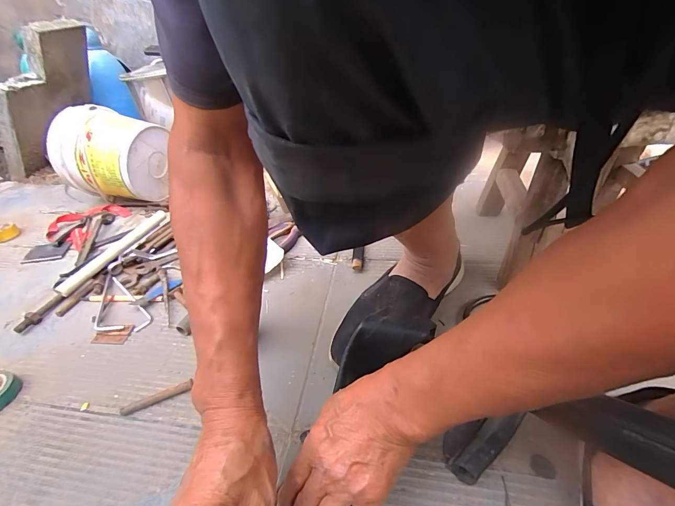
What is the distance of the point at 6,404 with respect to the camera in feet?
1.311

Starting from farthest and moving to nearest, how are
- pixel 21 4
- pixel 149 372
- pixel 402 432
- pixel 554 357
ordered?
pixel 21 4 > pixel 149 372 > pixel 402 432 > pixel 554 357

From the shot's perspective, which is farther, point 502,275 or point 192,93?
point 502,275

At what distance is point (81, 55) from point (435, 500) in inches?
49.70

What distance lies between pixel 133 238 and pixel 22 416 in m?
0.329

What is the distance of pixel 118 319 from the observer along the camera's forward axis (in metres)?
0.501

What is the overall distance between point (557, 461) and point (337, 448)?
0.222 metres

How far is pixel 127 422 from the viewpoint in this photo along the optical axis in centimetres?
38.1

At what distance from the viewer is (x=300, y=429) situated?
36.0cm

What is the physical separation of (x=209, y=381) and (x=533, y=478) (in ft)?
1.008

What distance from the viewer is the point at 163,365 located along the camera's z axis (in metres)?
0.440

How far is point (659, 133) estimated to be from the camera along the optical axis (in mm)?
358

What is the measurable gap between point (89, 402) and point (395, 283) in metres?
0.401

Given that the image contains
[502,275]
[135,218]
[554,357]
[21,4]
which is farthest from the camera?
[21,4]

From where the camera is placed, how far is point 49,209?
78.4 centimetres

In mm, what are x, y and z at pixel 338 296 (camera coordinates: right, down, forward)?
(1, 68, 512)

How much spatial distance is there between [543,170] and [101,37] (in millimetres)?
1299

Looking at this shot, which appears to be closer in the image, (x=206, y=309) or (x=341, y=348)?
(x=206, y=309)

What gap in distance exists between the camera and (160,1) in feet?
0.706

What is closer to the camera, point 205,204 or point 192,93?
point 192,93

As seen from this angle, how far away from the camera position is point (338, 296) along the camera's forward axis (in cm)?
51.3

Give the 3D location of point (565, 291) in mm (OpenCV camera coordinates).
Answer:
(106, 18, 154)

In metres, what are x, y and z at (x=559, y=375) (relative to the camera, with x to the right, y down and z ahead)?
(0.105, 0.058, 0.156)
